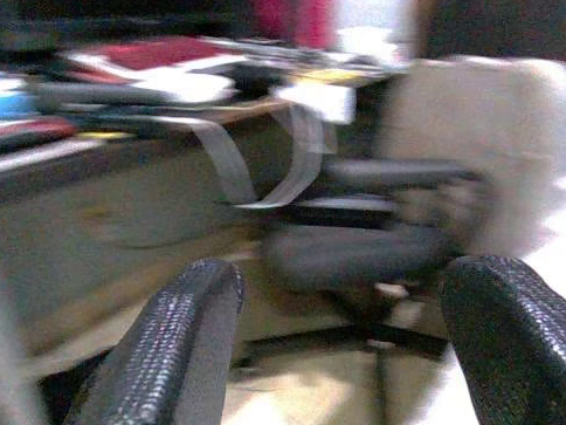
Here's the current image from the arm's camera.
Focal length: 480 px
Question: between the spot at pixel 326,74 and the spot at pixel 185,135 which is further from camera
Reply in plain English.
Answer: The spot at pixel 326,74 is the farther one.

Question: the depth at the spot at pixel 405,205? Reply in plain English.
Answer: The camera is 98.9 cm from the spot at pixel 405,205.

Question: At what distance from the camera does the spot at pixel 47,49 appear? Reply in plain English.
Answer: It's 89.3 cm away.

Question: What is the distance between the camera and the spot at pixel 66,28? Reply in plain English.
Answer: That's 90.3 cm.

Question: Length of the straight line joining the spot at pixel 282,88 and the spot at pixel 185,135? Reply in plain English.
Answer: I get 28.9 cm.

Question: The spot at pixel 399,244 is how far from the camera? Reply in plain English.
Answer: The camera is 88.2 cm from the spot at pixel 399,244.

